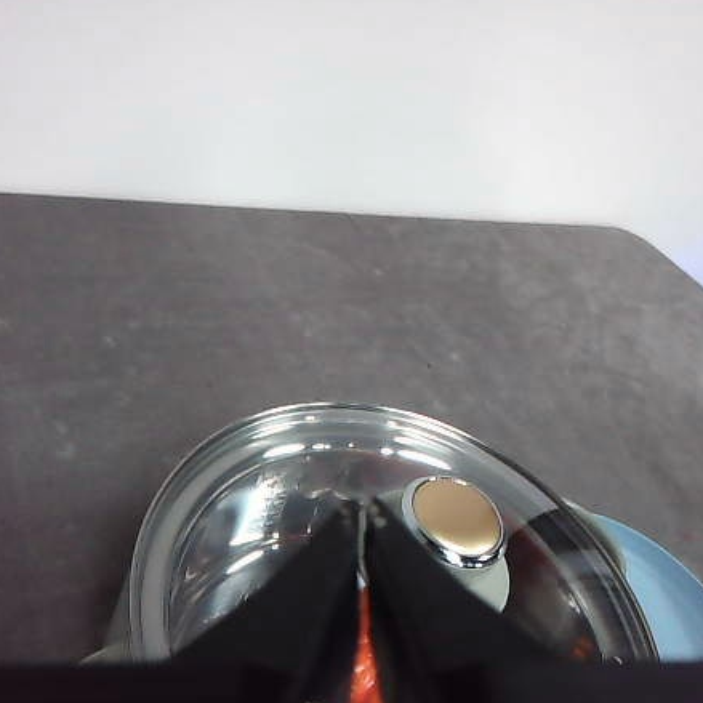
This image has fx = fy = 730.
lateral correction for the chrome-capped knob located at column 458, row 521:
right
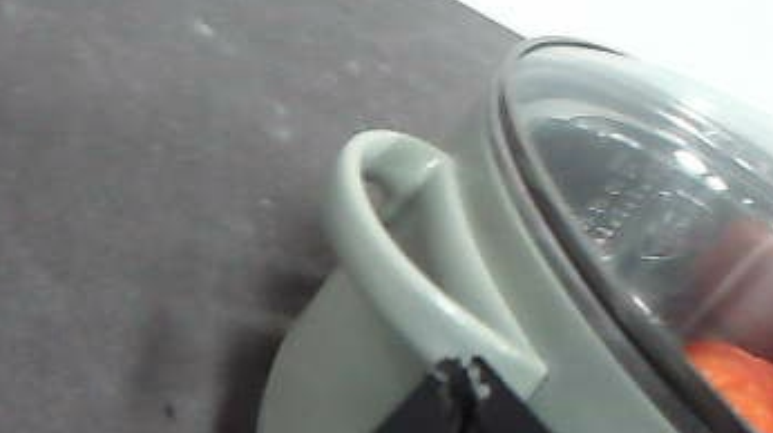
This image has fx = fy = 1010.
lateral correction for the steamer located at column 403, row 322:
left
